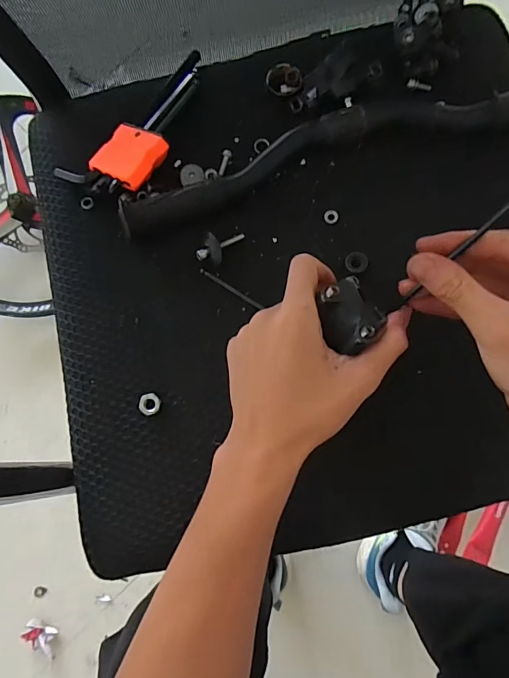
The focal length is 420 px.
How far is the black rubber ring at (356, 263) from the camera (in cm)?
35.4
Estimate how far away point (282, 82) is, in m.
0.379
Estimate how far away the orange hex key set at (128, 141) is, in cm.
37.9
